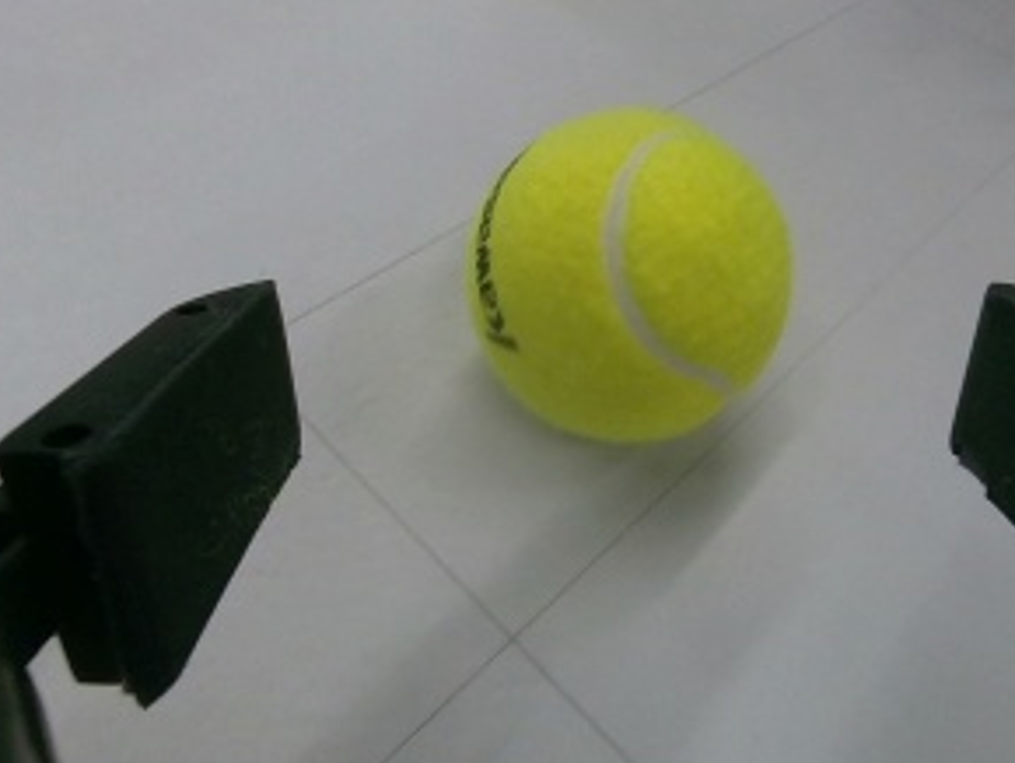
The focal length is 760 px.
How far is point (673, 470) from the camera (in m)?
0.170
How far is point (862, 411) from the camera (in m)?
0.187
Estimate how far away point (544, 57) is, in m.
0.263
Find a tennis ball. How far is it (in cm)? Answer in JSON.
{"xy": [624, 264], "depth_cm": 12.7}
